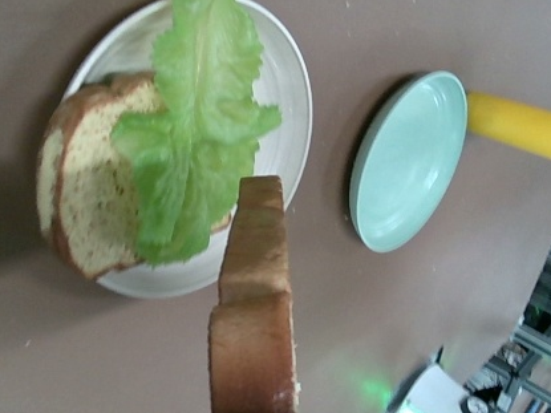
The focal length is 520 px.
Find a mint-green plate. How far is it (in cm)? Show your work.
Pixel: (412, 148)
Edges: (367, 246), (447, 72)
Apparent size = sqrt((447 - 367)^2 + (246 - 72)^2) = 192 px
Real size ≈ 20.0 cm
Distance from the camera = focal length * real size / apparent size = 520 * 20.0 / 192 = 54.2 cm
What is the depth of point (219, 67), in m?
0.291
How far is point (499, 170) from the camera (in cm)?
86.0
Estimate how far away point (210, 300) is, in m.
0.440
